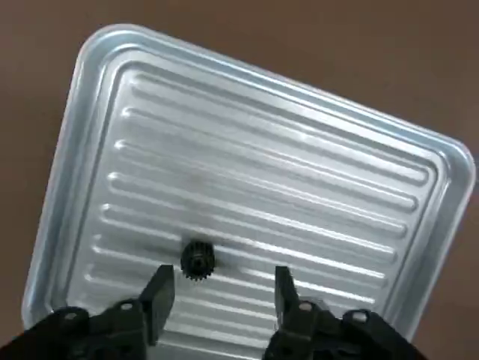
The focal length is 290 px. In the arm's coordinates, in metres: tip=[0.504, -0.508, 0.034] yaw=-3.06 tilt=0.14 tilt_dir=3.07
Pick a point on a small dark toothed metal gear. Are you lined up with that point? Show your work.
Small dark toothed metal gear: pixel (198, 262)
Where the gripper would land: (221, 254)
Gap right in the picture ≈ -0.015 m
Gap up in the picture ≈ 0.000 m
Picture right, in the arm's axes = (cos(yaw), sin(yaw)) = (cos(-3.06), sin(-3.06)) = (-0.997, -0.082)
Picture up, in the arm's axes = (-sin(yaw), cos(yaw)) = (0.082, -0.997)
Move = gap right * picture right + gap up * picture up = -0.015 * (-0.997, -0.082) + 0.000 * (0.082, -0.997) = (0.015, 0.001) m
New position = tip + move = (0.504, -0.508) + (0.015, 0.001) = (0.519, -0.507) m
Distance to move = sqrt(0.015^2 + 0.001^2) = 0.015 m
Lined up (within 0.02 m)? 0.015 < 0.02, so yes
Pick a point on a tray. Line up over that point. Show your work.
Tray: pixel (187, 142)
Where the gripper would land: (221, 254)
Gap right in the picture ≈ -0.019 m
Gap up in the picture ≈ 0.072 m
Picture right, in the arm's axes = (cos(yaw), sin(yaw)) = (cos(-3.06), sin(-3.06)) = (-0.997, -0.082)
Picture up, in the arm's axes = (-sin(yaw), cos(yaw)) = (0.082, -0.997)
Move = gap right * picture right + gap up * picture up = -0.019 * (-0.997, -0.082) + 0.072 * (0.082, -0.997) = (0.025, -0.070) m
New position = tip + move = (0.504, -0.508) + (0.025, -0.070) = (0.529, -0.578) m
Distance to move = sqrt(0.025^2 + (-0.070)^2) = 0.074 m
Lined up before moving (within 0.02 m)? 0.074 >= 0.02, so no
